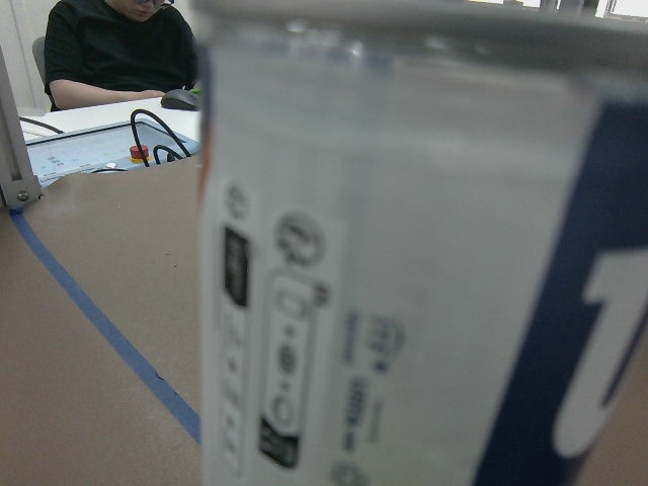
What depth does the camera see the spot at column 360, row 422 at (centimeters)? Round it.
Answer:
9 centimeters
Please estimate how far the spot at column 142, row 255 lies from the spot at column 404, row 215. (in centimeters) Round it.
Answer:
36 centimeters
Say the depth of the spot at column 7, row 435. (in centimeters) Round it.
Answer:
25 centimeters
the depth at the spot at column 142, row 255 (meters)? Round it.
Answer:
0.40 meters
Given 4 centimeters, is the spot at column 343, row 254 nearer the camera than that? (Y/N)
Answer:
N
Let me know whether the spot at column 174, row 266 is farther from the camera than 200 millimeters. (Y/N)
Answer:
Y
